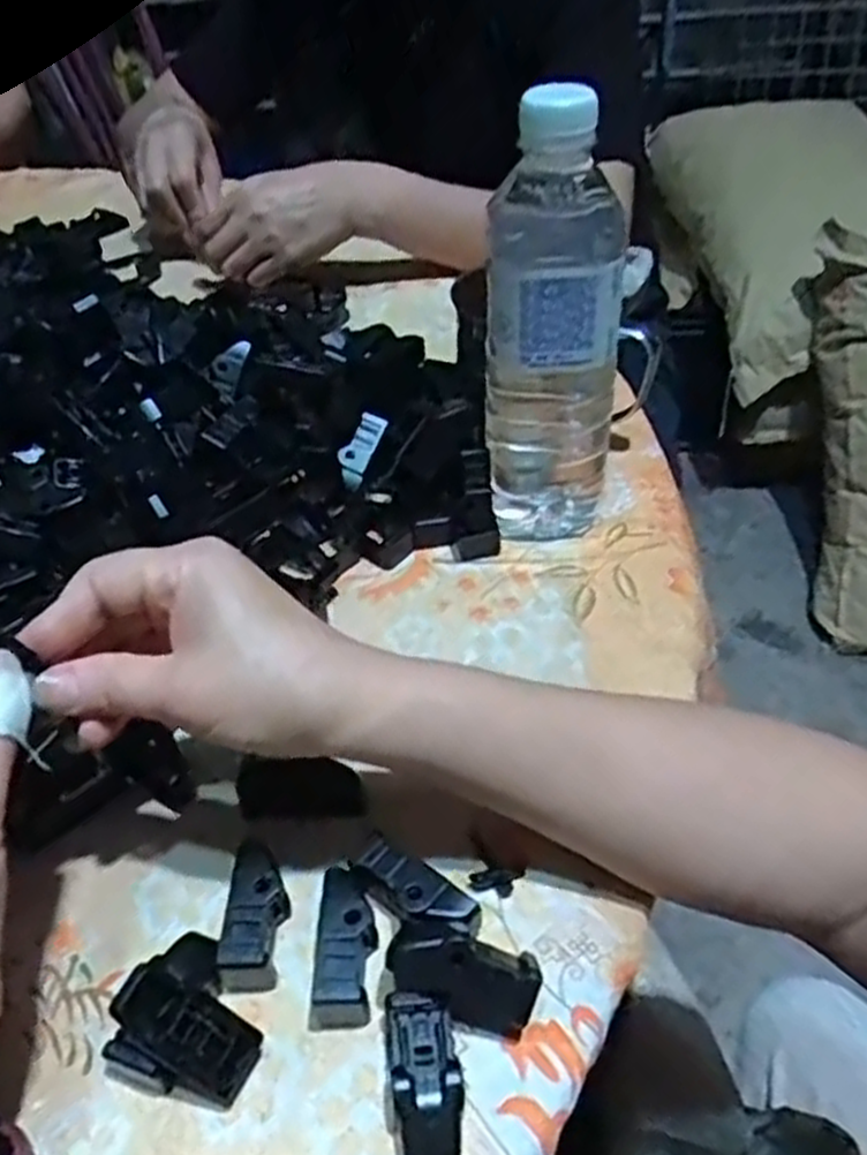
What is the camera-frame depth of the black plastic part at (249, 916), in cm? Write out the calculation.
Edge pixels: (263, 844), (232, 992)
Real size across the line of sight ≈ 5.4 cm
Size in pixels = √((263 − 232)² + (992 − 844)²) = 151 px
Focal length ≈ 900 px
Depth = focal length × real size ÷ size in pixels = 900 × 5.4 ÷ 151 = 32.2 cm
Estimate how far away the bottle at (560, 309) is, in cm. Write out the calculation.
Edge pixels: (568, 81), (568, 537)
Real size across the line of sight ≈ 21.6 cm
Size in pixels = 537 − 81 = 456 px
Depth = focal length × real size ÷ size in pixels = 900 × 21.6 ÷ 456 = 42.6 cm
